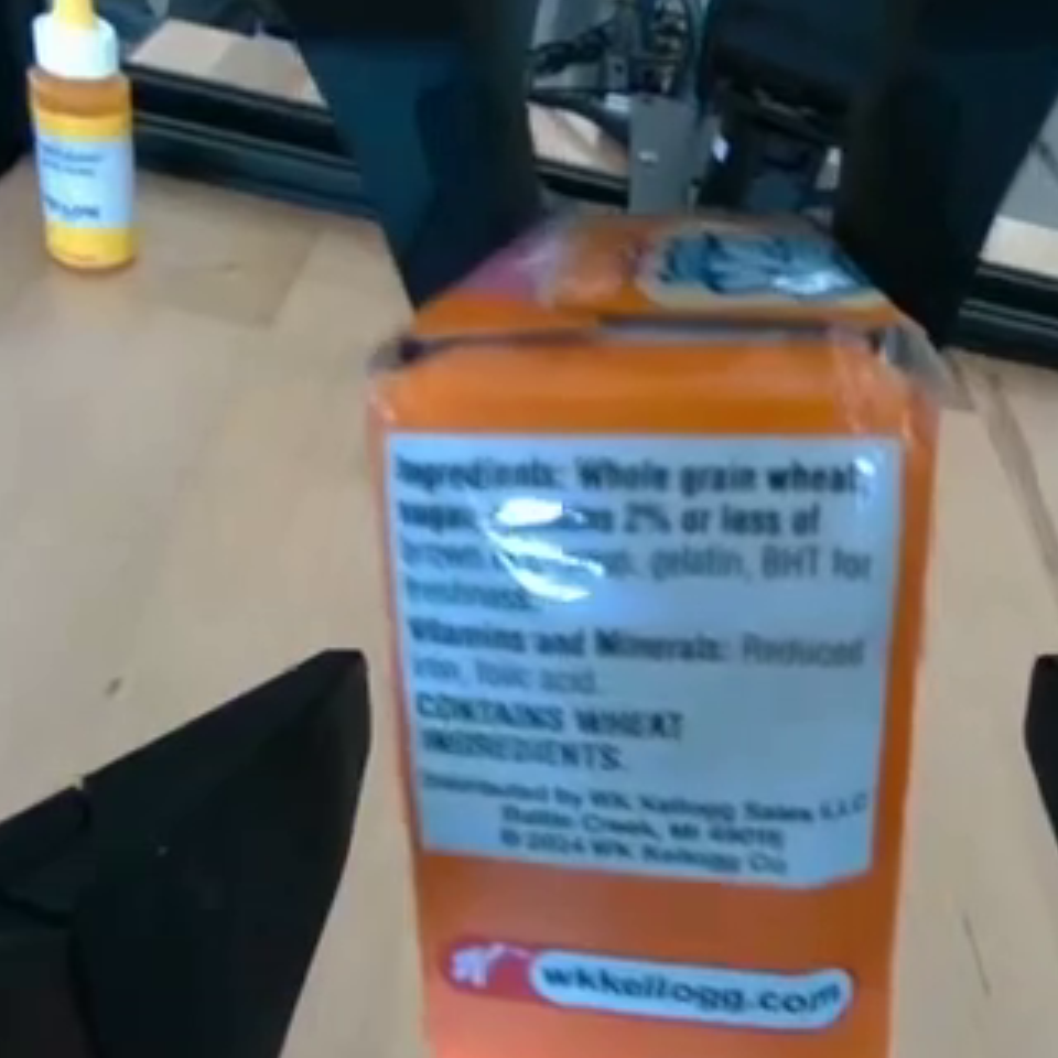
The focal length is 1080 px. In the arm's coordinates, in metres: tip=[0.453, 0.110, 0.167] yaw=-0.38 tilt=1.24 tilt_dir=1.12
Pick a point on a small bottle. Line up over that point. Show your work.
Small bottle: pixel (74, 81)
Spot straight below the gripper: (713, 701)
Error right in the picture ≈ -0.196 m
Error up in the picture ≈ 0.333 m
Picture right, in the arm's axes = (cos(yaw), sin(yaw)) = (cos(-0.38), sin(-0.38)) = (0.929, -0.371)
Picture up, in the arm's axes = (-sin(yaw), cos(yaw)) = (0.371, 0.929)
Move = error right × picture right + error up × picture up = -0.196 × (0.929, -0.371) + 0.333 × (0.371, 0.929) = (-0.059, 0.382) m
New position = tip + move = (0.453, 0.110) + (-0.059, 0.382) = (0.394, 0.492) m
Length of the move = √((-0.059)² + 0.382²) = 0.387 m
Lined up to begin with (within 0.02 m)? 0.387 ≥ 0.02, so no
